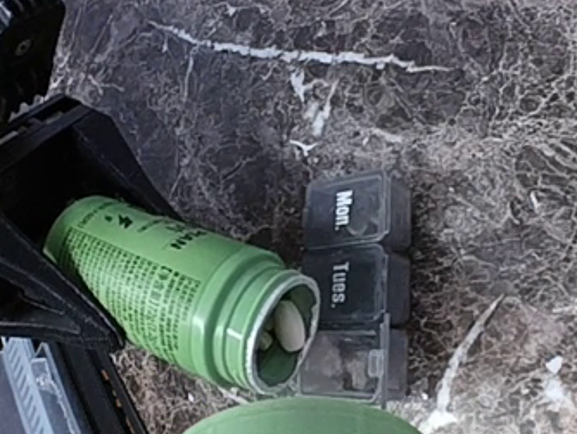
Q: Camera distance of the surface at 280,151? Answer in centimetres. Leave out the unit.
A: 29.1
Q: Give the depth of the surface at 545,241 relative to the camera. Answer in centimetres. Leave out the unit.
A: 18.8
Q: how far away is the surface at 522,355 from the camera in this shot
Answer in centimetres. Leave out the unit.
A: 18.4
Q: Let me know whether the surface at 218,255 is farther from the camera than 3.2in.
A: Yep.
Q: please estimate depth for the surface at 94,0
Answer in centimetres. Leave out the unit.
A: 54.0
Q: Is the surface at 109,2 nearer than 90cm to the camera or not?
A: Yep.
